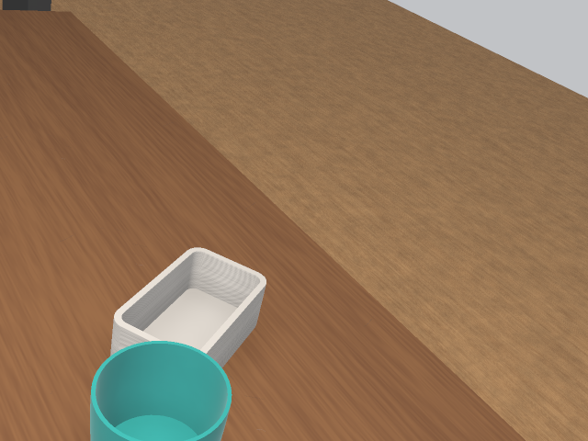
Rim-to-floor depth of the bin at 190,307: 5.4 centimetres
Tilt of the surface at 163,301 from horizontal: 90 degrees
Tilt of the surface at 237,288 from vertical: 0 degrees
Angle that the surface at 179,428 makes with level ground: 0 degrees
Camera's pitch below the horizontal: 31 degrees
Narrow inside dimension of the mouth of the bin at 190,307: 8.5 centimetres
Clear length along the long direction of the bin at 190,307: 14.8 centimetres
